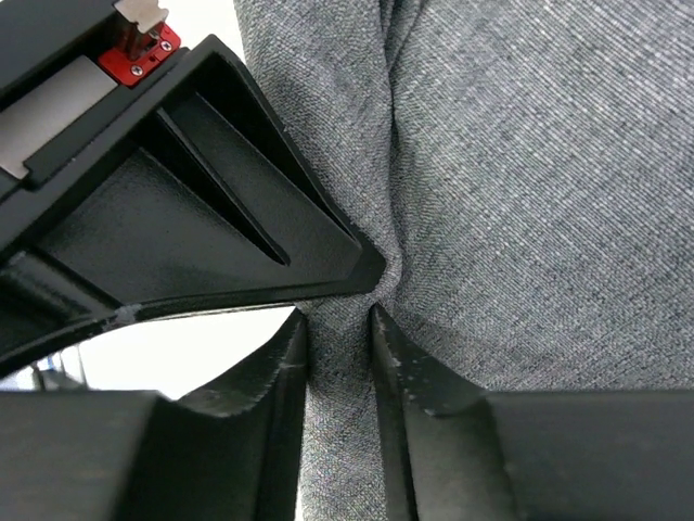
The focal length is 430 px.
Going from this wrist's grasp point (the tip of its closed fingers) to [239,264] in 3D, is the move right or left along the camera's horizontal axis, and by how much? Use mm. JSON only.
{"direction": "left", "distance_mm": 24}

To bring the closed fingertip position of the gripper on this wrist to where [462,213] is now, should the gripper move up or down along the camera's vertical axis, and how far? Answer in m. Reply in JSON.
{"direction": "up", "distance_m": 0.035}

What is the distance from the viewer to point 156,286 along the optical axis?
91mm

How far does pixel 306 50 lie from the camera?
0.399 ft

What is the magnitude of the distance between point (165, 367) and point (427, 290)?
179 mm

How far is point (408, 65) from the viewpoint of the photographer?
125 mm

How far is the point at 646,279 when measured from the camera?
0.107 metres

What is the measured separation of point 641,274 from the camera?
107mm

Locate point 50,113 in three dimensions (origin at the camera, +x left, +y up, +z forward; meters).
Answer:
(0.058, 0.029, 0.082)

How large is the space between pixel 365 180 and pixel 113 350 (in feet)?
0.766

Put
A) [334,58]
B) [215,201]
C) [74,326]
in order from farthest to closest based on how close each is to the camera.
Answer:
[334,58] → [215,201] → [74,326]

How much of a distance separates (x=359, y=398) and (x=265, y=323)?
6.6cm

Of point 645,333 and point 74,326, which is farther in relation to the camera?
point 645,333

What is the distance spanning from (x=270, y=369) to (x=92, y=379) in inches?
10.86

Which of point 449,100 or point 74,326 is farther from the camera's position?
point 449,100

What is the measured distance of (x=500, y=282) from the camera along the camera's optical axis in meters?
0.127

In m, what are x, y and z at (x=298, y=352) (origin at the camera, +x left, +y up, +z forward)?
(0.013, -0.026, 0.123)

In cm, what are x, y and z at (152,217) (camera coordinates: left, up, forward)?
(4.3, 1.0, 9.3)

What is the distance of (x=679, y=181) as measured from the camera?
0.098 m

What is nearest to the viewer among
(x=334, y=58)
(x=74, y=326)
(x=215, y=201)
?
(x=74, y=326)

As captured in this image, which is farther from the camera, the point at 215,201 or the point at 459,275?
the point at 459,275

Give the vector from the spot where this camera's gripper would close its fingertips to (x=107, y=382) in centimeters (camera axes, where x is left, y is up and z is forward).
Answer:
(16.4, -6.4, 14.5)

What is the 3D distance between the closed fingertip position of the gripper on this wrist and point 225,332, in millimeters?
85

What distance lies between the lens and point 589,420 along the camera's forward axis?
0.033 meters

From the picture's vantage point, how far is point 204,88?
0.343 feet

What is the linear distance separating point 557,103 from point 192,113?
0.304 ft
